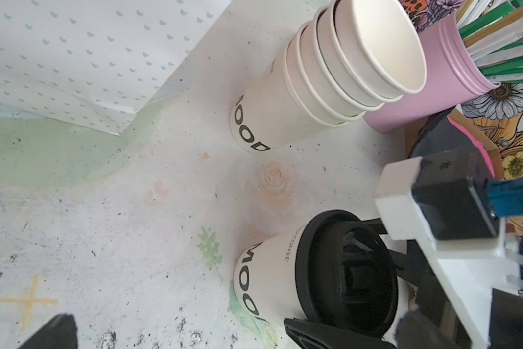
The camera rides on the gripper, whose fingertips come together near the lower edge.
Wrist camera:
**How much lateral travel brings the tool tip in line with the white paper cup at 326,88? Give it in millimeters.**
Close to 67 mm to the right.

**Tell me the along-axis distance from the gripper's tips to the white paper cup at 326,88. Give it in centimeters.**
That'd be 19 cm.

